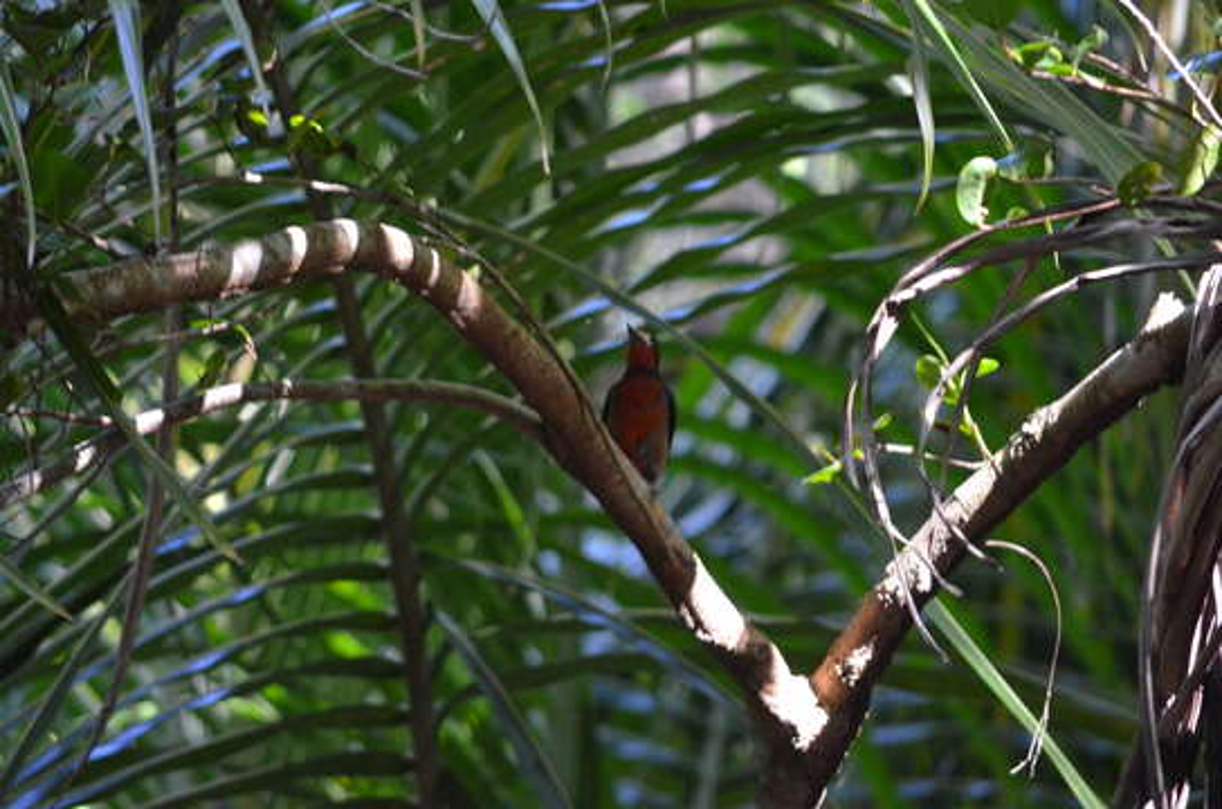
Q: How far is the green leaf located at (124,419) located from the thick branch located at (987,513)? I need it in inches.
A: Roughly 26.6 inches.
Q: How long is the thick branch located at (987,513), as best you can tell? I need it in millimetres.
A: Roughly 468 millimetres.
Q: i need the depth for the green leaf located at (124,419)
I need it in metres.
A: Roughly 1.890 metres.
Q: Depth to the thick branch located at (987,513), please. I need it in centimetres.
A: Roughly 210.6 centimetres.
